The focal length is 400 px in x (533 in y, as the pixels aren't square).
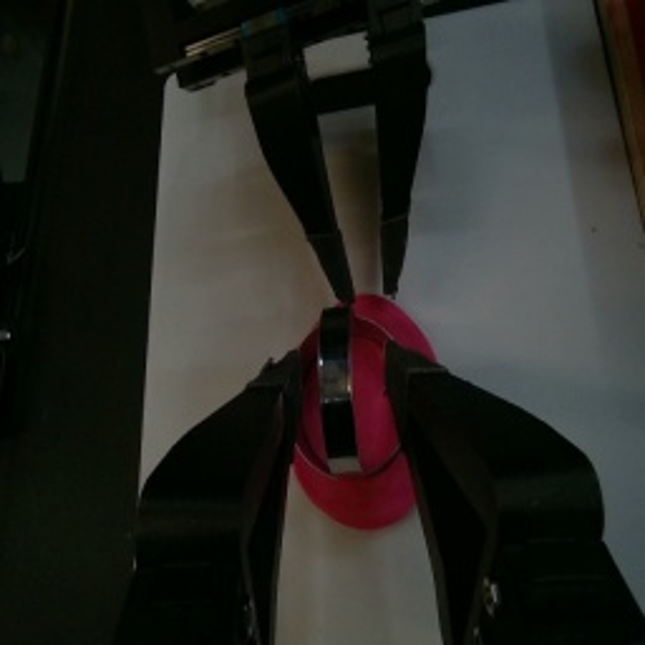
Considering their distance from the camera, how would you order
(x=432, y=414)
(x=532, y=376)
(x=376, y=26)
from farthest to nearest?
(x=532, y=376), (x=376, y=26), (x=432, y=414)

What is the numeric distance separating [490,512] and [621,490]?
0.497 feet

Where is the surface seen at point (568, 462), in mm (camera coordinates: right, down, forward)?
(46, 19, 73)

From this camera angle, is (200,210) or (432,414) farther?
(200,210)

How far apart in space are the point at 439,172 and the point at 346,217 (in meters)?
0.06

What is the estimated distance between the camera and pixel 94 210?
272 millimetres

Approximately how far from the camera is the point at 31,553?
8.87 inches

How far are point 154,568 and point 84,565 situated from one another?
0.19 meters

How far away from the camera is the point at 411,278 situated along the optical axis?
217 millimetres

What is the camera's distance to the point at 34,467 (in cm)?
23.7

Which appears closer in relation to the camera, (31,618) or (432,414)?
(432,414)

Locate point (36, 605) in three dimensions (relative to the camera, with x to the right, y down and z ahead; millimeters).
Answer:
(-158, 118, 218)

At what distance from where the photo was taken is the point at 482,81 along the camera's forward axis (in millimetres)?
234

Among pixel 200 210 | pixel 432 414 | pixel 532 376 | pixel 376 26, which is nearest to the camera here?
pixel 432 414

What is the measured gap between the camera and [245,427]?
0.09 metres

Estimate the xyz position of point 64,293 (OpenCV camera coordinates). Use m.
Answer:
(-0.171, -0.015, 0.261)

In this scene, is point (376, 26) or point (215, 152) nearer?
point (376, 26)

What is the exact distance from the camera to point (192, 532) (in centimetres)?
7.0

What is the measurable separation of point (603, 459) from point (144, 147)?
0.31m

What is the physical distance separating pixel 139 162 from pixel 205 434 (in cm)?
23.4

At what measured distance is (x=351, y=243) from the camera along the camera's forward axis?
22.7cm

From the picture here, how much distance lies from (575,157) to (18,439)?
1.151 ft

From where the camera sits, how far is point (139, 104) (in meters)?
0.28
